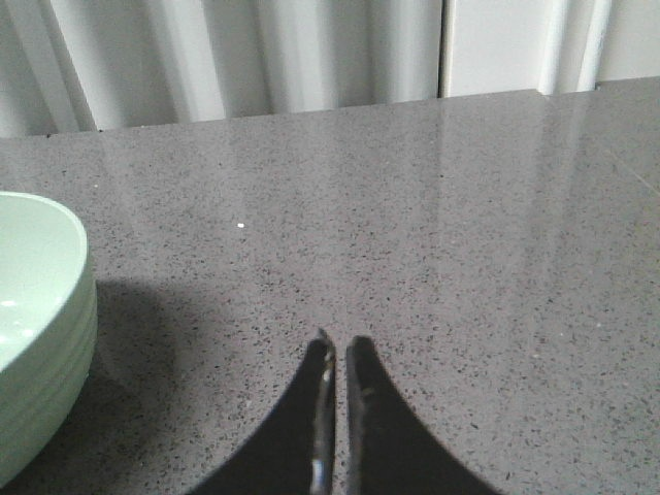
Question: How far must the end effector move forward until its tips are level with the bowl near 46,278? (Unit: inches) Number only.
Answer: 7.0

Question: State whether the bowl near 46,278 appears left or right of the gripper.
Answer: left

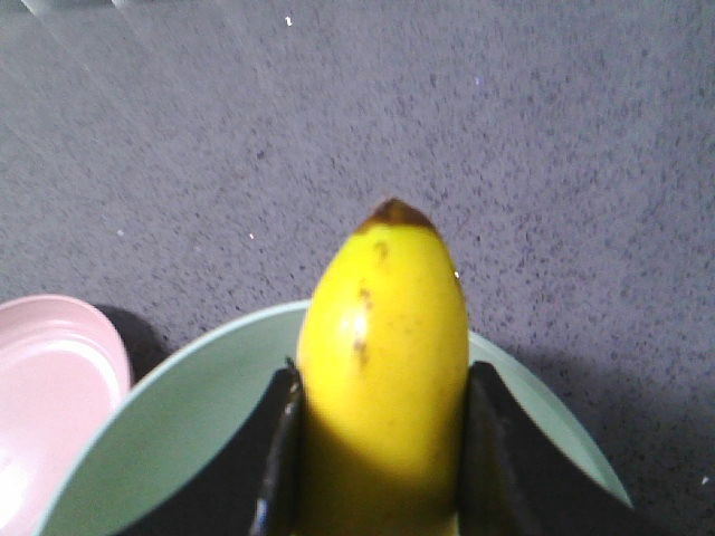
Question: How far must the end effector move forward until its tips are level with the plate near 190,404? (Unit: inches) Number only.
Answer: 3.5

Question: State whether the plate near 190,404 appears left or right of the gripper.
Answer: left

